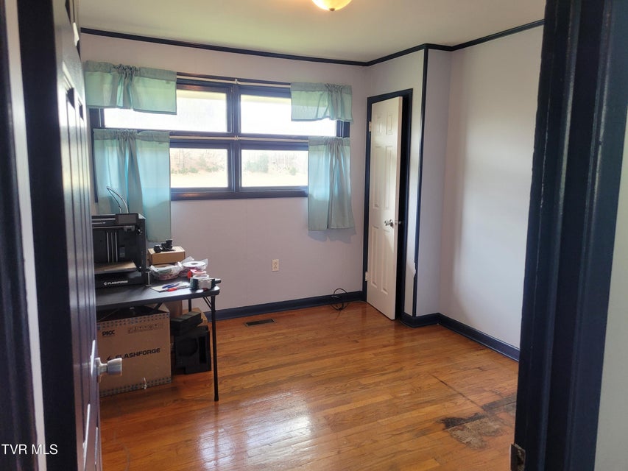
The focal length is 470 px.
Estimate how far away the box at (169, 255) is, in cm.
341.8
